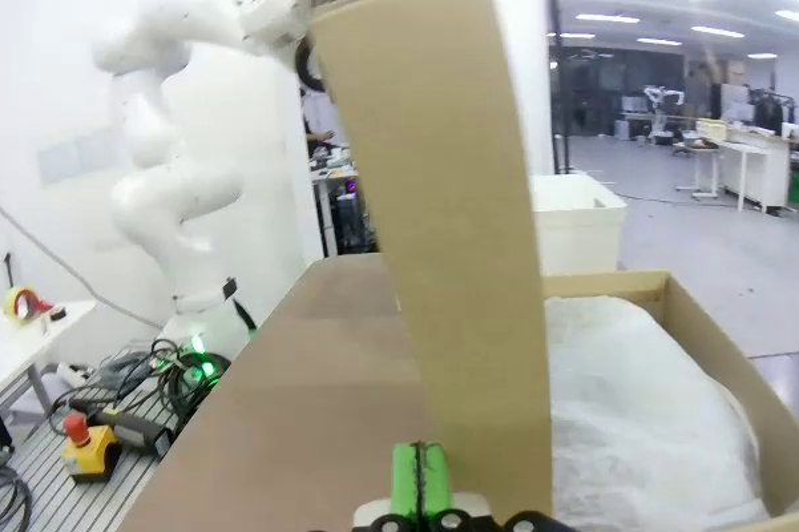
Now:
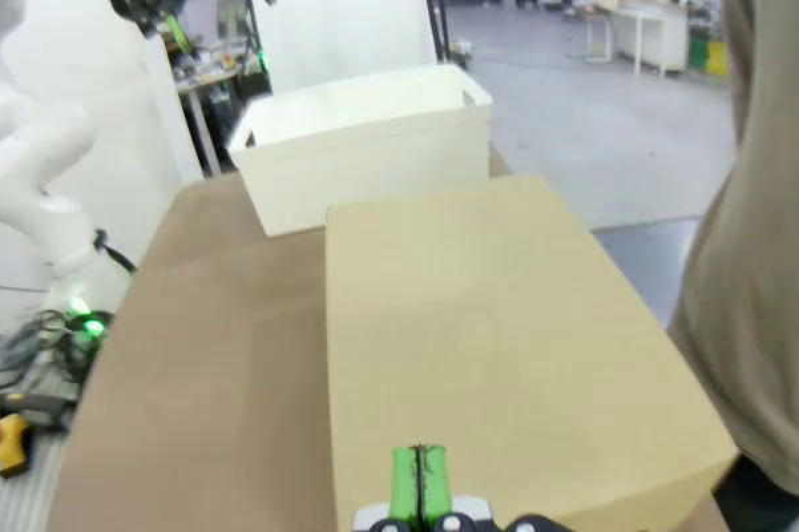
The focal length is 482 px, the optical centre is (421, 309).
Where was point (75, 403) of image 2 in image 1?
[172, 434]
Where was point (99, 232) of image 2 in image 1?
[229, 280]
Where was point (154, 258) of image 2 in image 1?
[288, 309]
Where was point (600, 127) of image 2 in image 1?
[704, 262]
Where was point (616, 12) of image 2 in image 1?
[723, 146]
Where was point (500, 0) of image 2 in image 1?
[614, 132]
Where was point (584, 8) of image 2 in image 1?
[693, 142]
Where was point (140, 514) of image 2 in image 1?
[239, 529]
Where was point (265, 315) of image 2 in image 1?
[395, 375]
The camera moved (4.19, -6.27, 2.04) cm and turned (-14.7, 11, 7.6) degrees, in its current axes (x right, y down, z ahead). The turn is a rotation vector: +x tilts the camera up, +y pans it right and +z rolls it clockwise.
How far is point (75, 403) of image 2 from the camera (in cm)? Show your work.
Same point in image 1: (172, 434)
Lens distortion: too large to triangulate
Depth ≈ 60.7 cm
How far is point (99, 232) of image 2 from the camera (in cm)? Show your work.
Same point in image 1: (229, 280)
Lens distortion: too large to triangulate
Depth ≈ 71.8 cm
